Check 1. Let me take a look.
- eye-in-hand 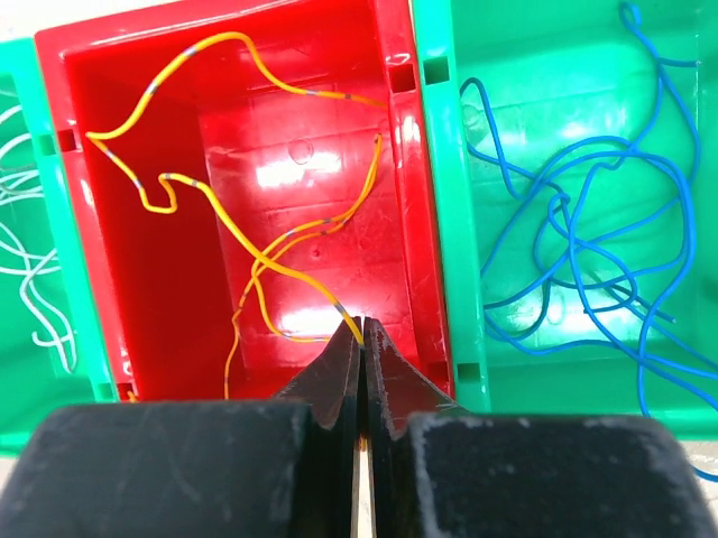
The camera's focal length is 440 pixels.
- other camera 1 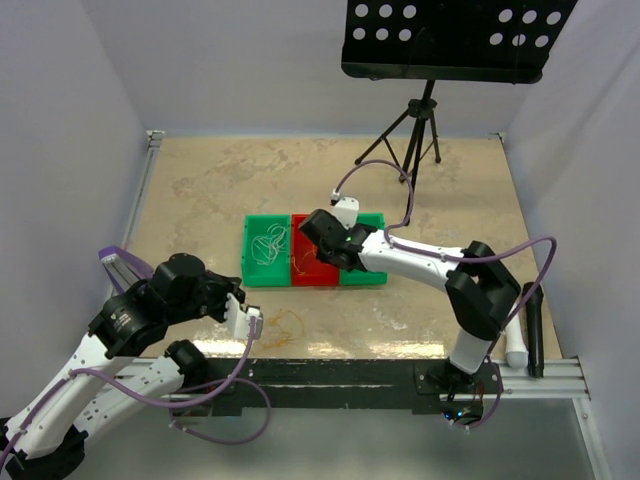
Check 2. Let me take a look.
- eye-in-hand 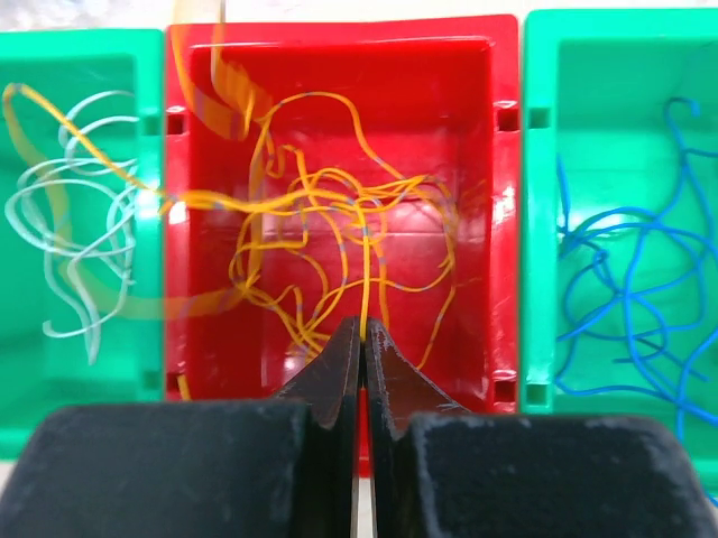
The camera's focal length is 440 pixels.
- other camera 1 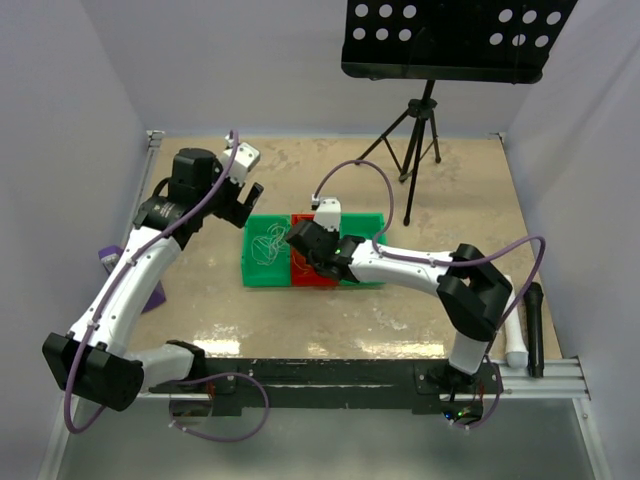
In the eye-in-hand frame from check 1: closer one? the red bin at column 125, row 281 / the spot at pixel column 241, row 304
The red bin at column 125, row 281
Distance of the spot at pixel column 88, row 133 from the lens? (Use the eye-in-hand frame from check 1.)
14.6 centimetres
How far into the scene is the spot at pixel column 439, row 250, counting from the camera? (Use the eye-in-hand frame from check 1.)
13.3 centimetres
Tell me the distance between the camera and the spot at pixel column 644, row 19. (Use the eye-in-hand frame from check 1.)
17.1 centimetres
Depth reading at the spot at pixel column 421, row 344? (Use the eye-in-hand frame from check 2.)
22.0 centimetres
